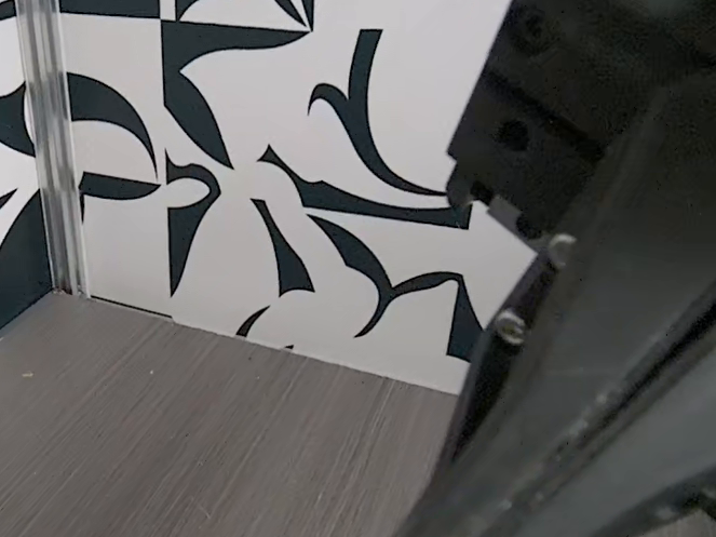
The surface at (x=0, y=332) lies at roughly 766 mm from the camera.
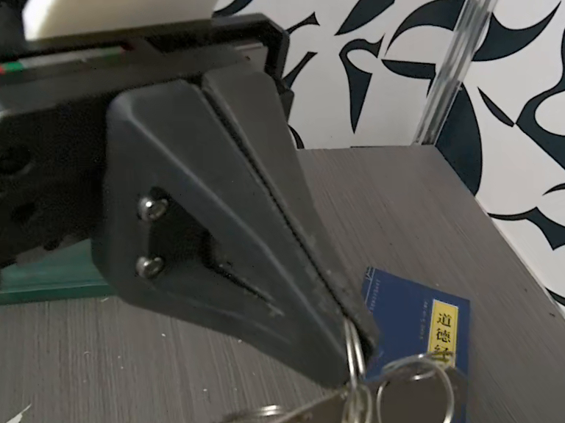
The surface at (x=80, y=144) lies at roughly 124 mm from the camera.
